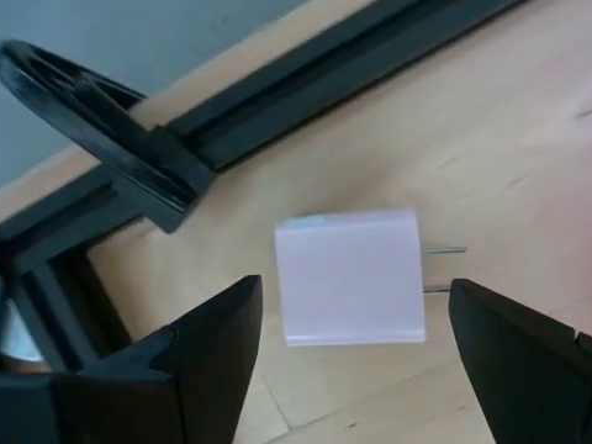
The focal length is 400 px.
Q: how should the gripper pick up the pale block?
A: gently by its body, avoiding the prongs
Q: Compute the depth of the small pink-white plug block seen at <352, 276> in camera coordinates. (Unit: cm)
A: 11.4 cm
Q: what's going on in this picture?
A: a pale pinkish-white block with two thin metal prongs sits on a light wooden surface between dark gripper jaws, with a black frame-like piece beside it.
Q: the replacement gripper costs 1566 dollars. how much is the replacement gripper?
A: it costs 1566 dollars.
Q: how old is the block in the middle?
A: the photo doesn't show how old it is, so i can't tell.
